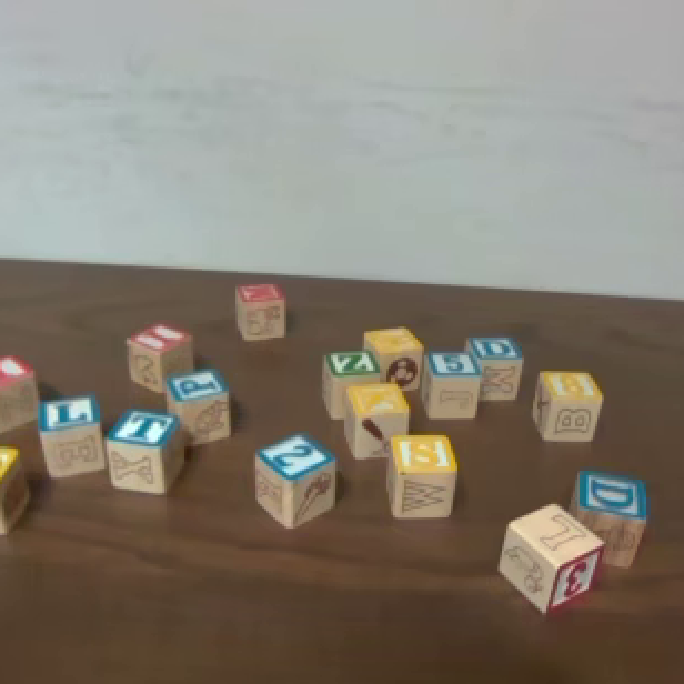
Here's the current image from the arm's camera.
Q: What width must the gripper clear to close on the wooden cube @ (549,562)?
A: 4.4 centimetres
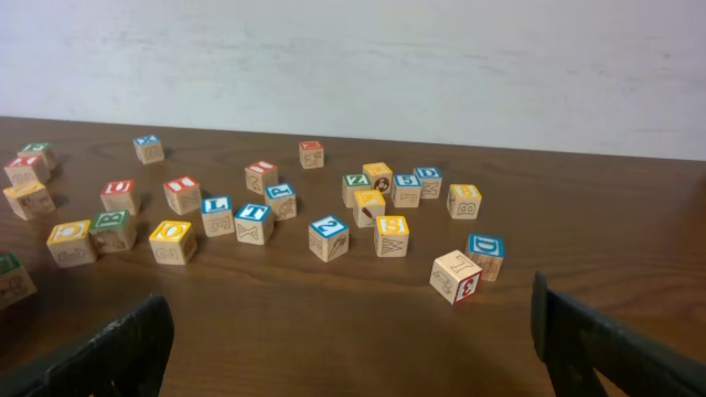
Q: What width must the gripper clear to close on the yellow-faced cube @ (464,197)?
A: 3.7 centimetres
